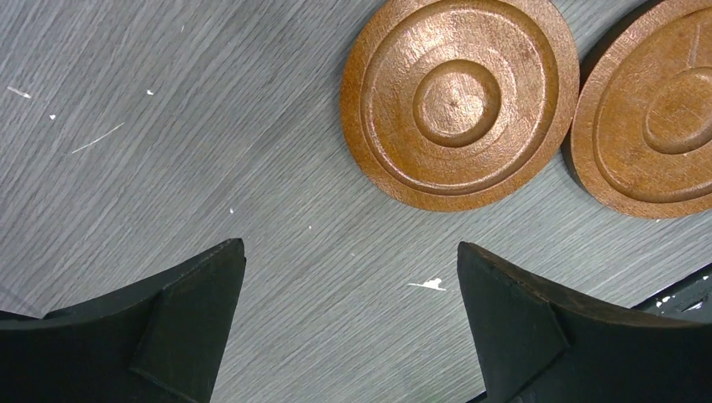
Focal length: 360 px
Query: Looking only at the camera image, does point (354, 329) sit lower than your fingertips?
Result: yes
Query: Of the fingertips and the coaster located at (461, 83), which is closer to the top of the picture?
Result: the coaster located at (461, 83)
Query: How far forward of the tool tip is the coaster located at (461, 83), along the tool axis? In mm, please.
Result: 69 mm
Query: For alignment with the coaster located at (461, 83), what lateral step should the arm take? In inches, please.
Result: 2.0 in to the right
